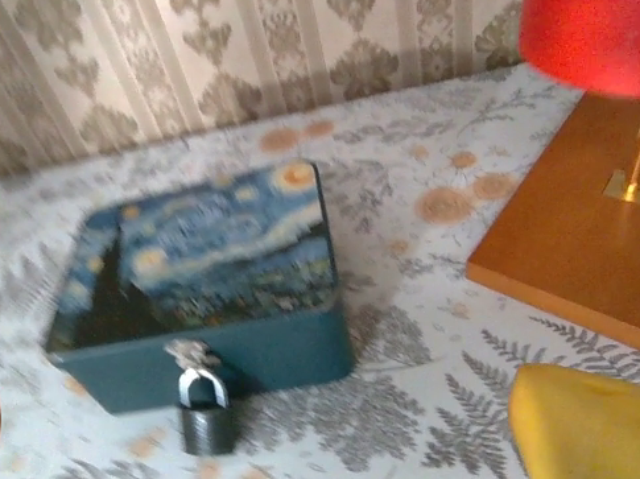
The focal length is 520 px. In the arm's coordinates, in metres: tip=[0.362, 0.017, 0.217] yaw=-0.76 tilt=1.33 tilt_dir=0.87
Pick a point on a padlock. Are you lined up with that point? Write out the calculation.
Padlock: at (205, 415)
Spot straight below the gripper: below the picture
Gap right in the picture ≈ -0.074 m
Gap up in the picture ≈ 0.098 m
Picture right, in the arm's axes = (cos(yaw), sin(yaw)) = (cos(-0.76), sin(-0.76)) = (0.725, -0.689)
Picture up, in the arm's axes = (-sin(yaw), cos(yaw)) = (0.689, 0.725)
Move = gap right · picture right + gap up · picture up = -0.074 · (0.725, -0.689) + 0.098 · (0.689, 0.725) = (0.014, 0.122) m
Goal = tip + move = (0.362, 0.017) + (0.014, 0.122) = (0.376, 0.139) m
Length of the move = √(0.014² + 0.122²) = 0.123 m
Lined up (within 0.02 m)? 0.123 ≥ 0.02, so no
